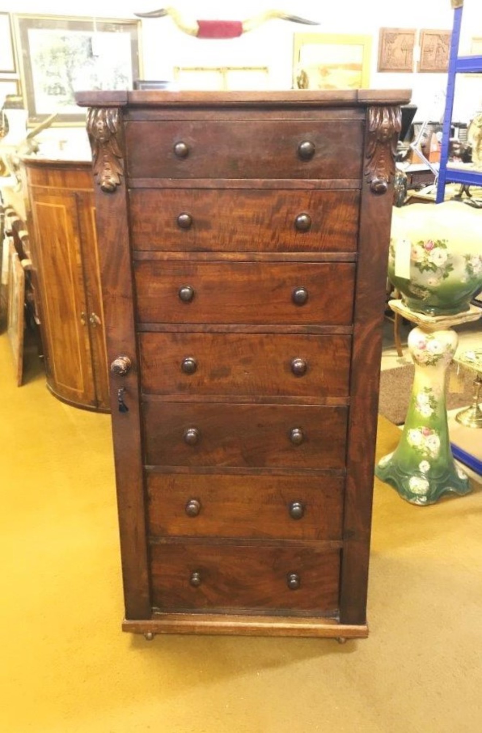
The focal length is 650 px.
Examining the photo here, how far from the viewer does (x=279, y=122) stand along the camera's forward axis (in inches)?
52.5

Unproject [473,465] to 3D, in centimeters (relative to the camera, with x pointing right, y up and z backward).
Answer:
(95, -40, -263)

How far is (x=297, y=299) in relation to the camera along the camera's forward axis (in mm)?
1456

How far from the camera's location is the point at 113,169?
138 centimetres

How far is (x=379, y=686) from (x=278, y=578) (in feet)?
1.18

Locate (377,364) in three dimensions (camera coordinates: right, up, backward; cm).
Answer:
(32, 1, -151)

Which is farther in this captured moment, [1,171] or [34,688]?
[1,171]

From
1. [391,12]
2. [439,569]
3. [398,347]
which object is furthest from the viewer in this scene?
[391,12]

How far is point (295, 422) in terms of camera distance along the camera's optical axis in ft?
5.17

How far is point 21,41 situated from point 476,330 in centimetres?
333

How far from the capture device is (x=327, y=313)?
1480mm

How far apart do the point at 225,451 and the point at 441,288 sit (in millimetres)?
1012

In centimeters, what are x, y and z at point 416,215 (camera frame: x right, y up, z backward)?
(57, 50, -212)

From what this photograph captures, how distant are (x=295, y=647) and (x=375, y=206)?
3.84 ft

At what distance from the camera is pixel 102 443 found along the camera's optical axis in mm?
2838

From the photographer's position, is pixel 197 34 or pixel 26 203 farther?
pixel 26 203

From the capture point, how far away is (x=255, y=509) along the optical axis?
1.67 meters

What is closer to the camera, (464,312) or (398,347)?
(464,312)

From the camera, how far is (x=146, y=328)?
1.50 meters

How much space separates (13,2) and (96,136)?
3194 mm

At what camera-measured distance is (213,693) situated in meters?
1.61

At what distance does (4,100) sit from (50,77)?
0.32 metres

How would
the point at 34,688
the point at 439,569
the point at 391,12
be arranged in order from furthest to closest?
the point at 391,12
the point at 439,569
the point at 34,688
